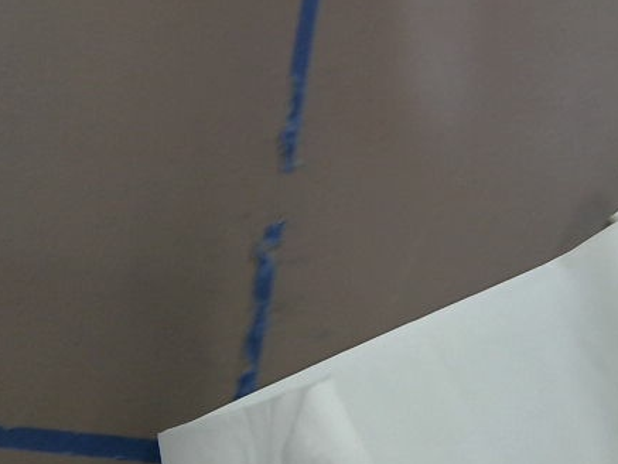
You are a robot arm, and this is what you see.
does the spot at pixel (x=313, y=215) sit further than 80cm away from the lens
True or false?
False.
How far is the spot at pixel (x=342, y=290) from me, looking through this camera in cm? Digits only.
32.9
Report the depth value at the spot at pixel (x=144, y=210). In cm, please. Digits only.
34.6
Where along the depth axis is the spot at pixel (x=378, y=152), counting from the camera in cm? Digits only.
35.9
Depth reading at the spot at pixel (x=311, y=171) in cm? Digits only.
35.5
